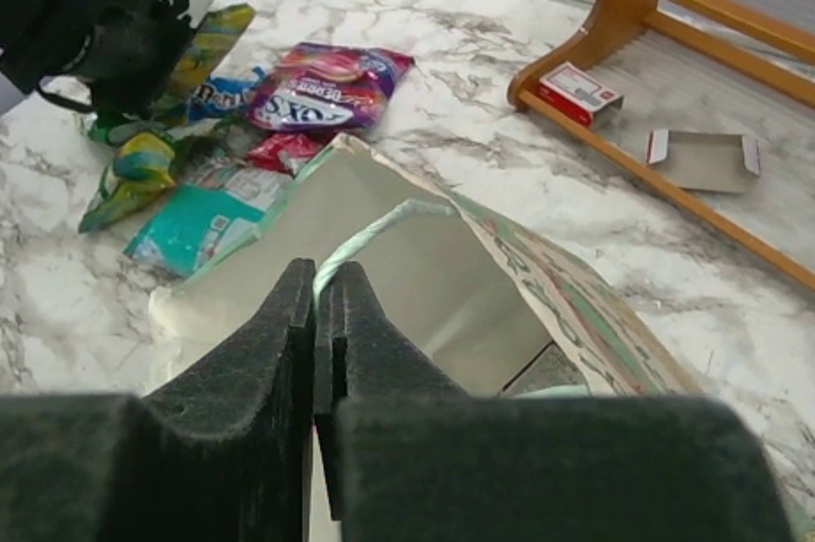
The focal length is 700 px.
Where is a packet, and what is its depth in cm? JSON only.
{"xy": [326, 87], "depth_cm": 67.0}
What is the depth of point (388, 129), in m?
0.666
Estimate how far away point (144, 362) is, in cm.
53.6
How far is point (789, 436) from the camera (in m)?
0.418
